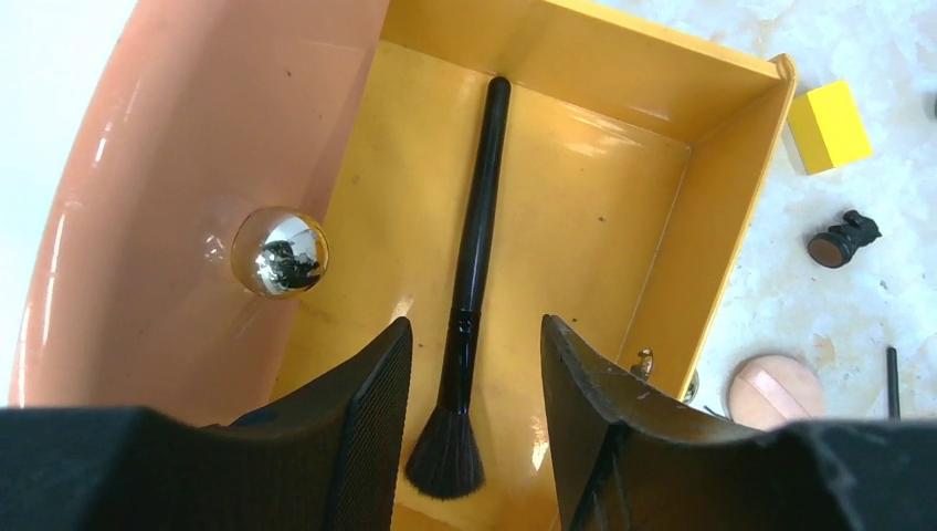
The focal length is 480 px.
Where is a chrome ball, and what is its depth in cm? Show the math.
Pixel: (281, 246)
Endpoints: (232, 252), (327, 252)
Apparent size = 327 - 232 = 95 px
Actual size ~ 2.1 cm
Distance = focal length * actual size / apparent size = 480 * 2.1 / 95 = 10.6 cm
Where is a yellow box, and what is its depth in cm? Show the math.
Pixel: (828, 129)
Endpoints: (813, 89), (840, 165)
Apparent size = sqrt((840 - 813)**2 + (165 - 89)**2) = 81 px
Actual size ~ 4.9 cm
Distance = focal length * actual size / apparent size = 480 * 4.9 / 81 = 29.0 cm
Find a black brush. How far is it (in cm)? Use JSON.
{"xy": [443, 470], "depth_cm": 21.0}
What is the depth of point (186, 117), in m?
0.087
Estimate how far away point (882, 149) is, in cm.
31.0
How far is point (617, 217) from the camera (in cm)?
22.2
